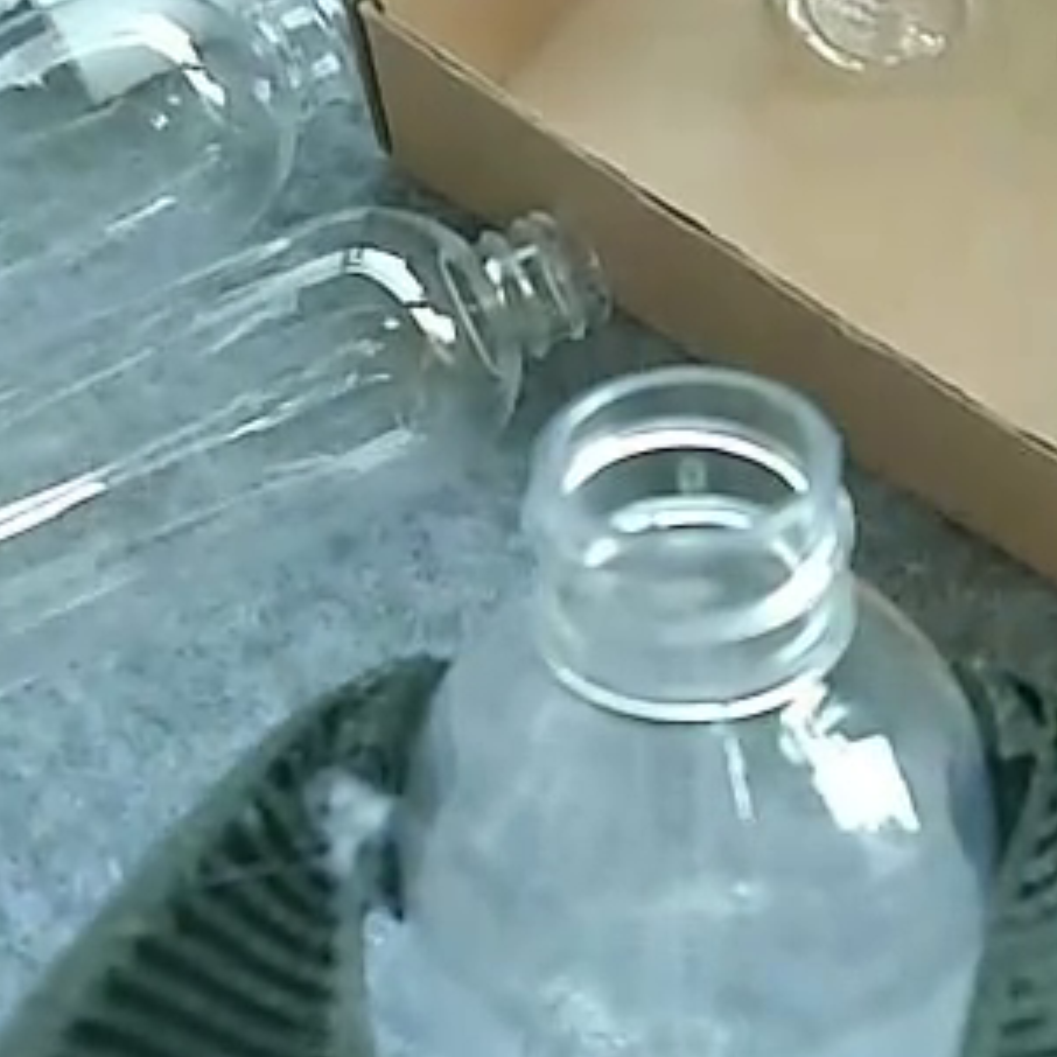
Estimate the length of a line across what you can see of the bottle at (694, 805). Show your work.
Real size ≈ 4.0 cm
Opposite edges: (404, 805), (988, 805)
Size in the image = 988 - 404 = 584 px
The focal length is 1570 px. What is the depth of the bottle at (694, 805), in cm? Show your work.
Depth = focal length × real size / size in the image = 1570 × 4.0 / 584 = 10.8 cm
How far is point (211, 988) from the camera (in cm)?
8.9
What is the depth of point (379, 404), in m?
0.240
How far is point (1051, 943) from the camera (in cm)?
9.3
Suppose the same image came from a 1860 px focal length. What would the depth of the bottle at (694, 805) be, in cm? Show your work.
Depth = focal length × real size / size in the image = 1860 × 4.0 / 584 = 12.7 cm
